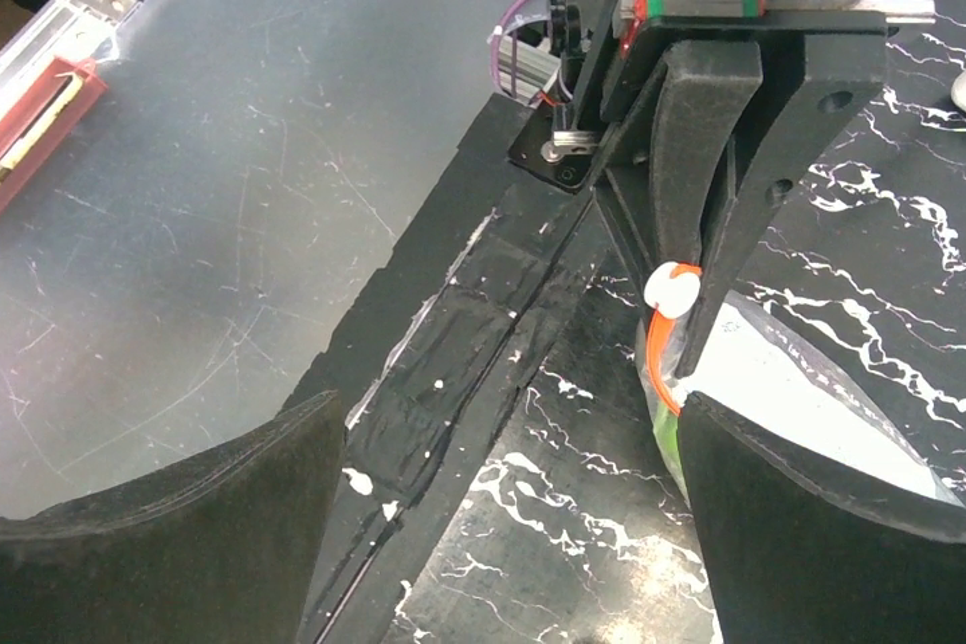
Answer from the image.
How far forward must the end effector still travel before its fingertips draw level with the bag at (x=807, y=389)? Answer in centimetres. 4.2 cm
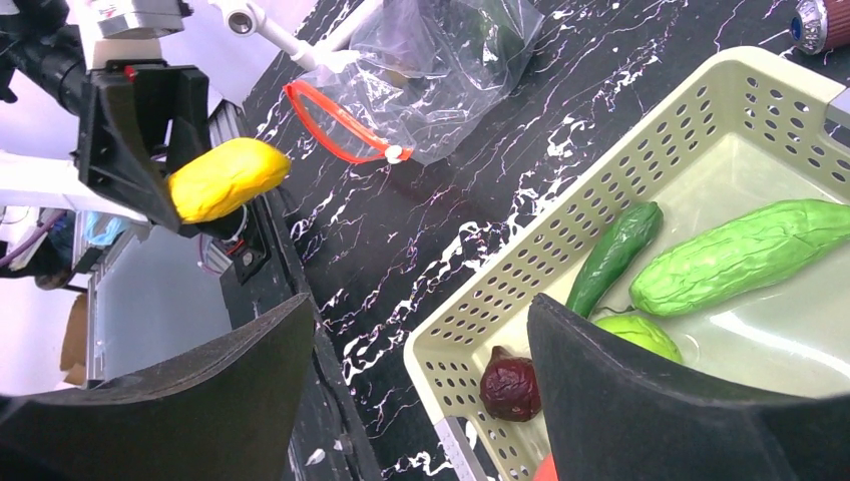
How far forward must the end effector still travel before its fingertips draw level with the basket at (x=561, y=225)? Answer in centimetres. 12.1 cm
